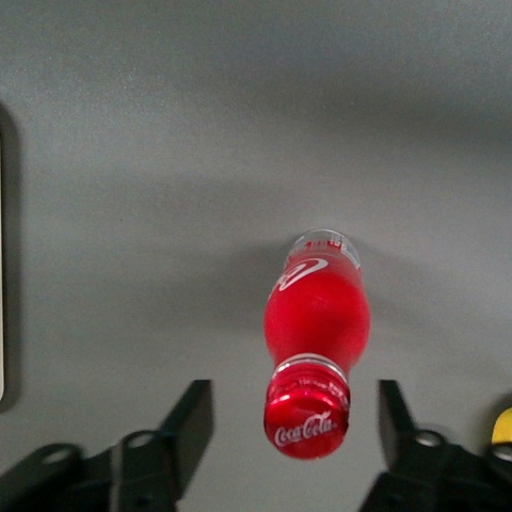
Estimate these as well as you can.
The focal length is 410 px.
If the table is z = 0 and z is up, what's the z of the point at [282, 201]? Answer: It's 0.0 cm up.
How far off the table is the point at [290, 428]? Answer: Its height is 18.4 cm.
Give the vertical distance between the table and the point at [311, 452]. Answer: It's 18.3 cm up.
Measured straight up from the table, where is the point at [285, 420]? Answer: It's 18.4 cm up.
